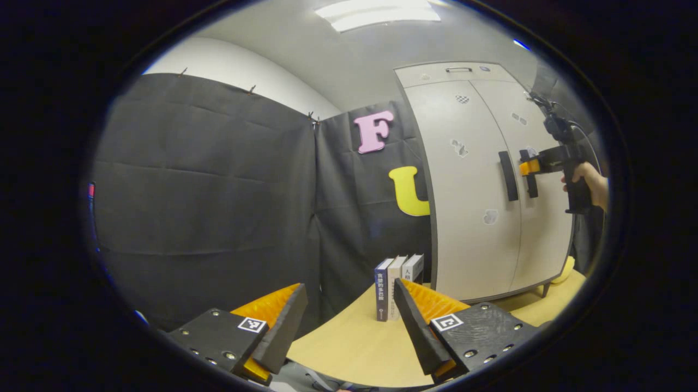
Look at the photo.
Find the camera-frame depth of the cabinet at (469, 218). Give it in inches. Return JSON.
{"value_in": 15.2}
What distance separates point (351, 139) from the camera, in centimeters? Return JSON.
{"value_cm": 122.0}
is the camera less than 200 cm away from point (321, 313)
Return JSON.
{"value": true}
